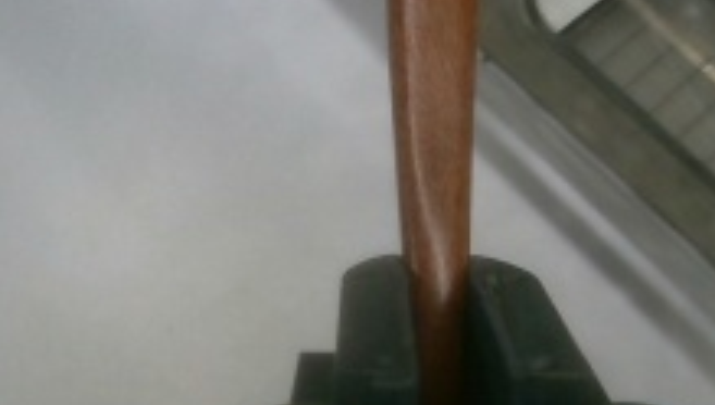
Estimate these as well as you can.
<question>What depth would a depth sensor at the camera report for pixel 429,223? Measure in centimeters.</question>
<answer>9.0 cm.</answer>
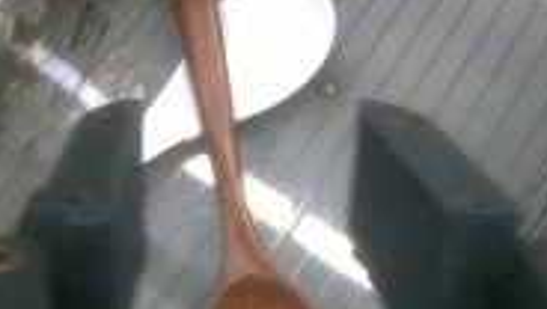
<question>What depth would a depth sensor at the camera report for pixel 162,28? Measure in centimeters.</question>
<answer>23.5 cm.</answer>
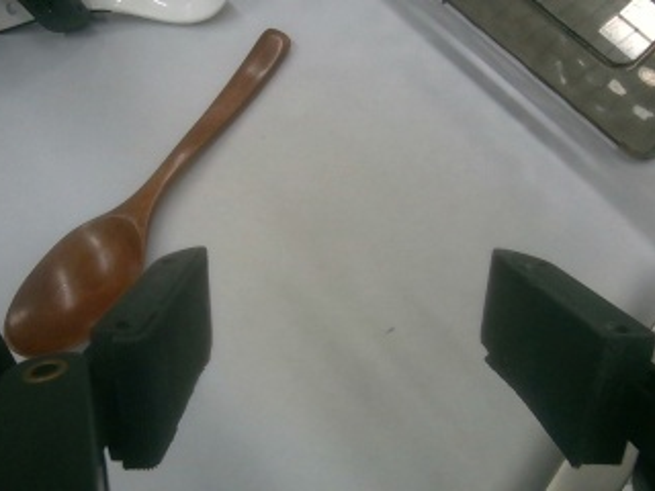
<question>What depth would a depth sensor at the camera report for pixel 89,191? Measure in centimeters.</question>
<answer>20.1 cm.</answer>
